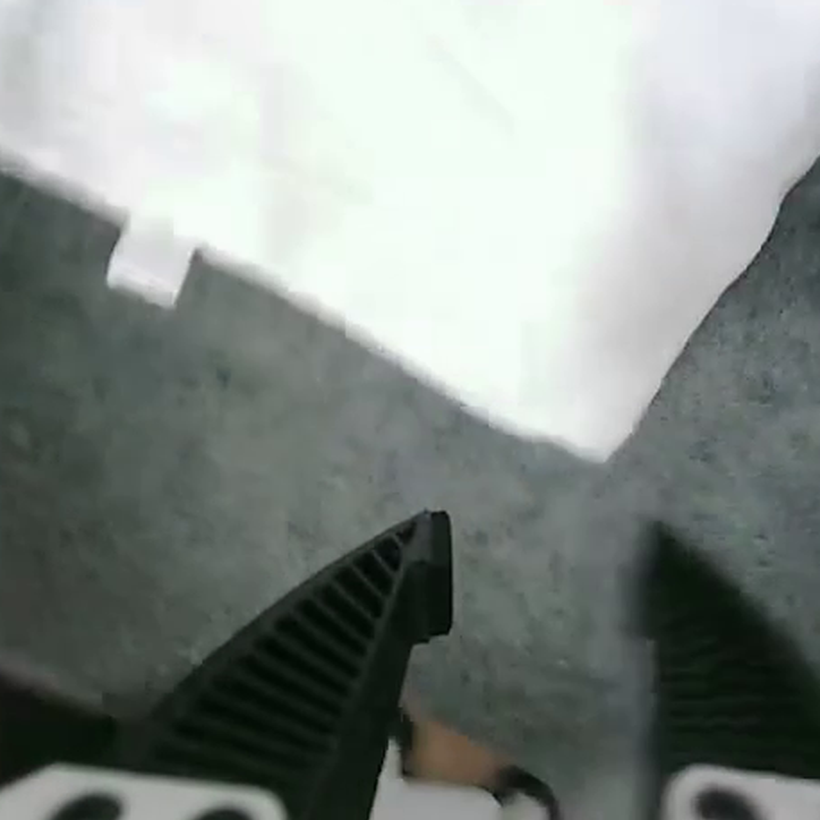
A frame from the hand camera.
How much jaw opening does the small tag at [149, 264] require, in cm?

1.7

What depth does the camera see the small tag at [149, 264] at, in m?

0.197

